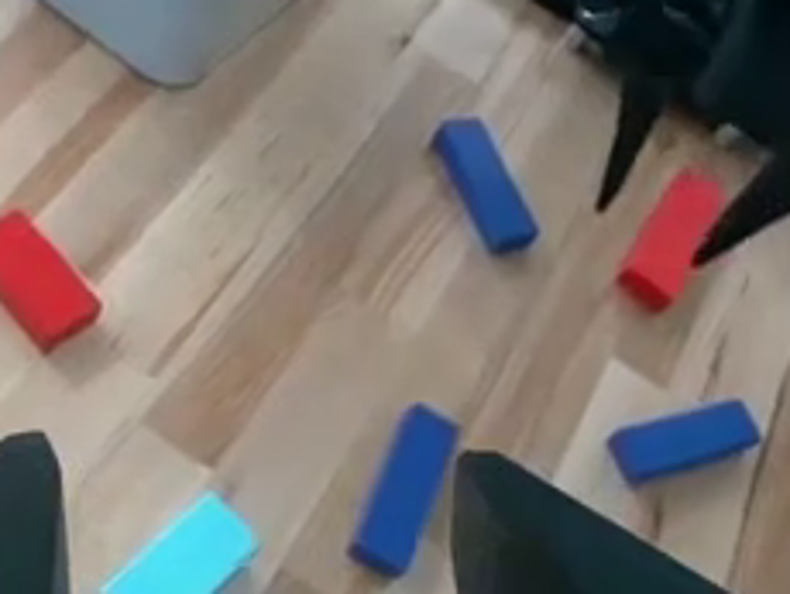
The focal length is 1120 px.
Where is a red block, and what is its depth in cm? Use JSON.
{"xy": [18, 266], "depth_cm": 48.0}
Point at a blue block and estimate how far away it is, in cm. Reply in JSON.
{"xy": [468, 152], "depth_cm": 57.8}
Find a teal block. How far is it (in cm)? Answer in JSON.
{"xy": [200, 551], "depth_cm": 42.3}
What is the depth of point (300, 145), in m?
0.569
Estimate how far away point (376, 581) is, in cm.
46.6
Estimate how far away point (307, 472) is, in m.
0.483
